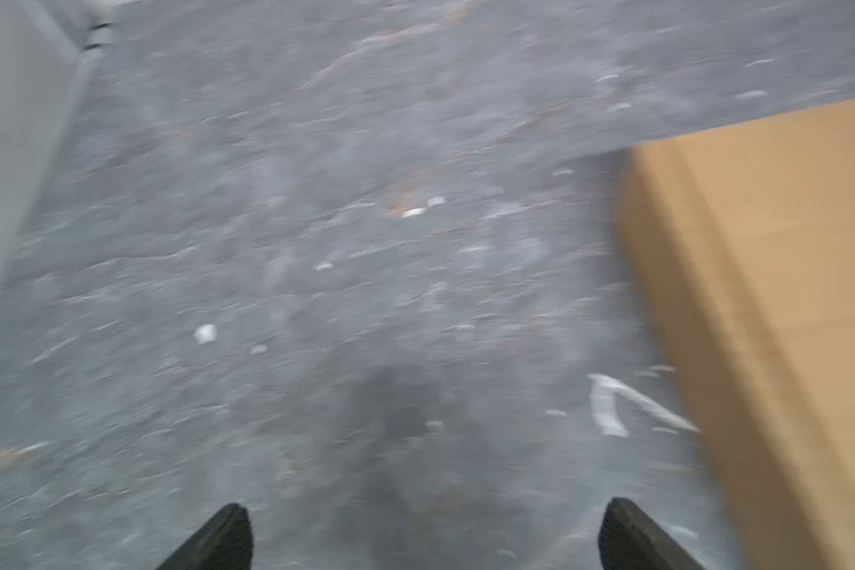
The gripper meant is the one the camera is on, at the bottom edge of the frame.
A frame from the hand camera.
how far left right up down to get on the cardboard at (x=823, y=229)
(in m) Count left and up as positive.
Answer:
[-0.152, +0.039]
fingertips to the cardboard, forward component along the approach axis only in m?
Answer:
0.087
